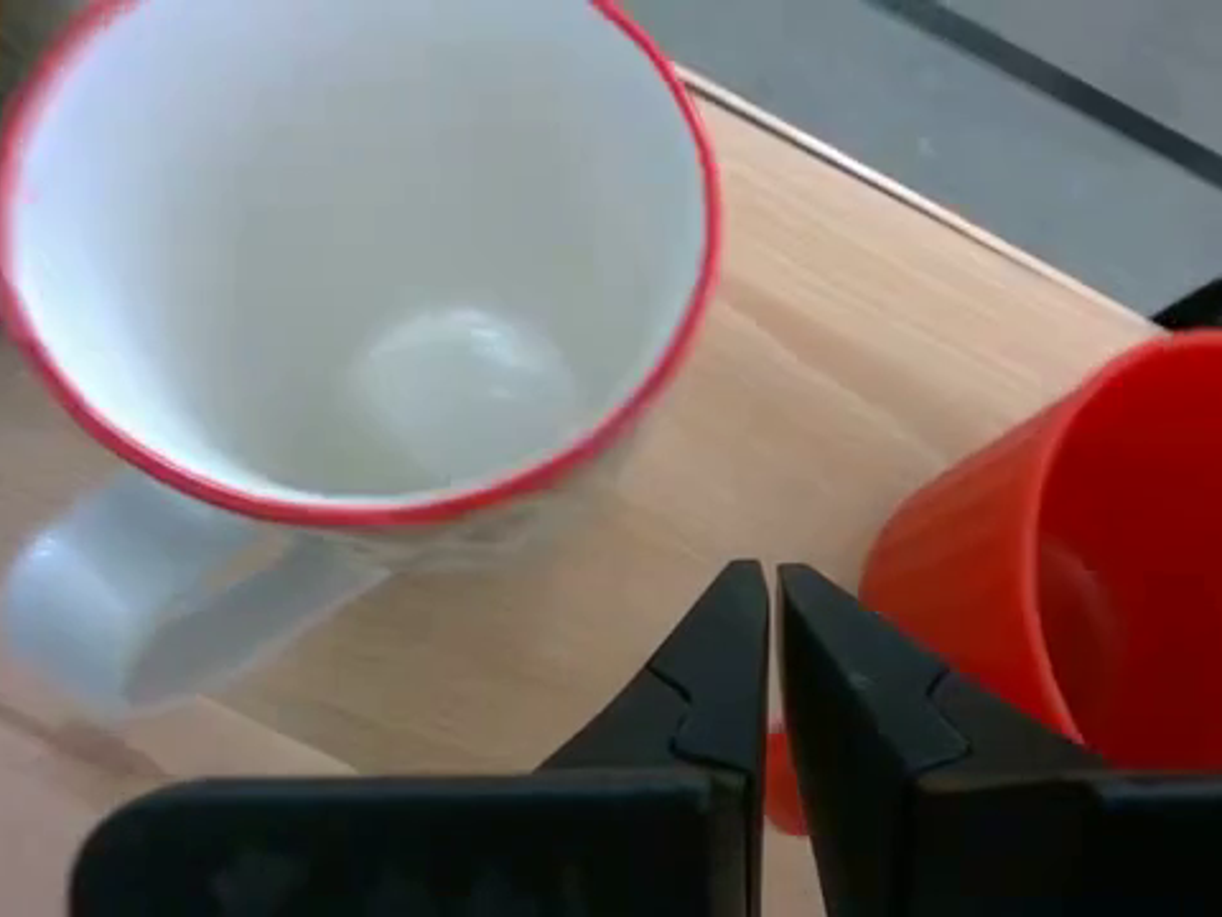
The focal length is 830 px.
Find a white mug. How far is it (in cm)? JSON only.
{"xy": [294, 136], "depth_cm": 12.1}
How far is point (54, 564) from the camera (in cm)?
9.3
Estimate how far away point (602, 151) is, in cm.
12.0
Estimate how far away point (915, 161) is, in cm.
152.2
